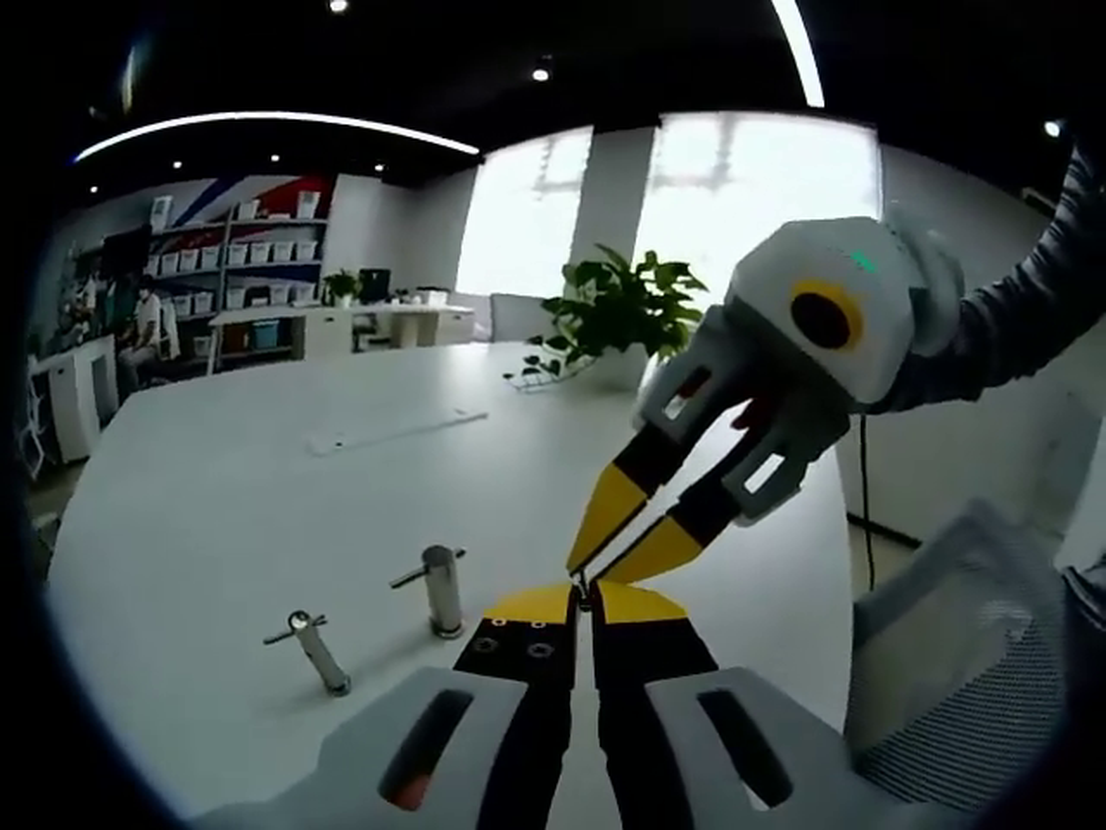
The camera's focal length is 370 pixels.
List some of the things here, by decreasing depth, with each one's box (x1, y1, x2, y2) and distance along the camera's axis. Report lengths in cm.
- white storage bin: [296, 240, 318, 261]; 339.8 cm
- white storage bin: [296, 190, 321, 220]; 320.7 cm
- white desk: [207, 303, 474, 375]; 320.1 cm
- green potted plant: [325, 270, 359, 308]; 257.1 cm
- green potted plant: [518, 246, 705, 389]; 81.9 cm
- metal cylinder with pin: [391, 545, 467, 640]; 17.9 cm

